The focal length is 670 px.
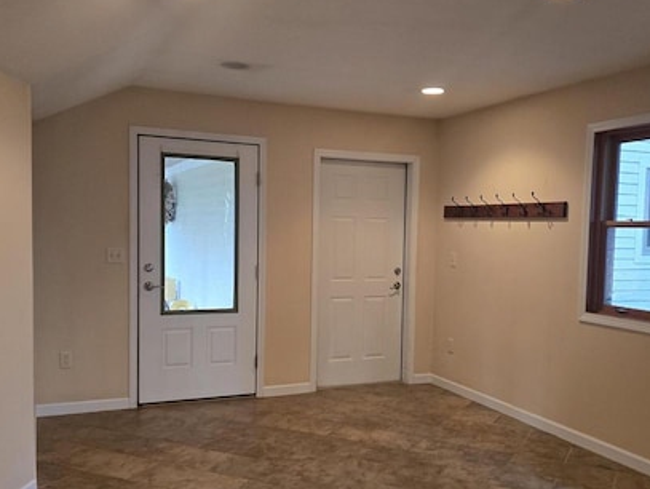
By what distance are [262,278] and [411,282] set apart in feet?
4.51

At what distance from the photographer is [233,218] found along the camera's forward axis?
5215mm

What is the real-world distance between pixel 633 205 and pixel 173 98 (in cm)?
327

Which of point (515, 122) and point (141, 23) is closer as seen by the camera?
point (141, 23)

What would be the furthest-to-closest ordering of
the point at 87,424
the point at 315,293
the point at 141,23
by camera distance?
the point at 315,293, the point at 87,424, the point at 141,23

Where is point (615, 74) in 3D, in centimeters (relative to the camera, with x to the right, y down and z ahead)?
(174, -102, 400)

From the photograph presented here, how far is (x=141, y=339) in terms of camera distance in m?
4.96

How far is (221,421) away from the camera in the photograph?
468 centimetres

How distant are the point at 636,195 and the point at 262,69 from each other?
2.43m

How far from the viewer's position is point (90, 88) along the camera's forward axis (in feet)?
14.1

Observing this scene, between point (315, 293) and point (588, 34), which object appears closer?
point (588, 34)

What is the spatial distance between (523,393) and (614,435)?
0.87 metres

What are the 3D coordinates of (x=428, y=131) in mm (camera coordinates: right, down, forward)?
(909, -978, 5862)

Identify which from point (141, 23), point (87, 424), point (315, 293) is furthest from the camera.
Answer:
point (315, 293)

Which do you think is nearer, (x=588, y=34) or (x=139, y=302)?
(x=588, y=34)

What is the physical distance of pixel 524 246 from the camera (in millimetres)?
4775

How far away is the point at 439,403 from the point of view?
17.2 feet

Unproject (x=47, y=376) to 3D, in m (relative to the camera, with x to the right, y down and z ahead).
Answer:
(-1.97, 0.94, 4.75)

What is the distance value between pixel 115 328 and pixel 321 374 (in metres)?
1.76

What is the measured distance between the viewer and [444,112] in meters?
5.54

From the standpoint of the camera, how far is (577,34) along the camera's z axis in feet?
10.8

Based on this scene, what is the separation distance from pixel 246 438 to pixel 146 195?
1909 millimetres

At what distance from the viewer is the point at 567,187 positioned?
14.4 feet
